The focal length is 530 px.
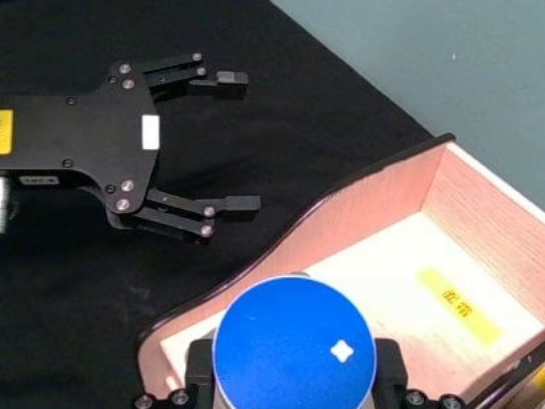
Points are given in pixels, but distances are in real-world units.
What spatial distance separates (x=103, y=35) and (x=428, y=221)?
1.495ft

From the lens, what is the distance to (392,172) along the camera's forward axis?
0.27 m

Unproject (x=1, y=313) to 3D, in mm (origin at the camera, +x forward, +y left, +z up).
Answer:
(345, 178, -72)

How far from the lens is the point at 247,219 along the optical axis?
274 millimetres

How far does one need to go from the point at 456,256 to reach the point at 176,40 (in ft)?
1.42

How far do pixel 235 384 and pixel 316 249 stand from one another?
0.14 m

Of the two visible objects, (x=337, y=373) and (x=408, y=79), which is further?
(x=408, y=79)

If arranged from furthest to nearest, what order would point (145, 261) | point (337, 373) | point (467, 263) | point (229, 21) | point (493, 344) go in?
point (229, 21), point (145, 261), point (467, 263), point (493, 344), point (337, 373)

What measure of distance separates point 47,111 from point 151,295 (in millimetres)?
152

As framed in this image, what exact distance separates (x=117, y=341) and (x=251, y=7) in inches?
19.21

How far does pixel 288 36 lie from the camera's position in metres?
0.63

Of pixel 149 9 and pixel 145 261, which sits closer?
pixel 145 261

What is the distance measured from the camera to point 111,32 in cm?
60.3

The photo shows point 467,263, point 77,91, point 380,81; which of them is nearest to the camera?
point 467,263

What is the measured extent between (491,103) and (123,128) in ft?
1.08

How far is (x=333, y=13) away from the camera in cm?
59.5

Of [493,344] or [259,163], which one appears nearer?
[493,344]

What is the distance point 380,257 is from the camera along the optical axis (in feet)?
0.96

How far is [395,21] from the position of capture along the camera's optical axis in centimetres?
51.6

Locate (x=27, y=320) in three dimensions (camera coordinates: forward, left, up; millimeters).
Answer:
(343, 161, -76)

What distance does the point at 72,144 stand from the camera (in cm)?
25.9

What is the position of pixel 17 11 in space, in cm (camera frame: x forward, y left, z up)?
(62.5, 30.9, 23.5)

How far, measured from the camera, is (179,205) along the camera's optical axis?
260mm
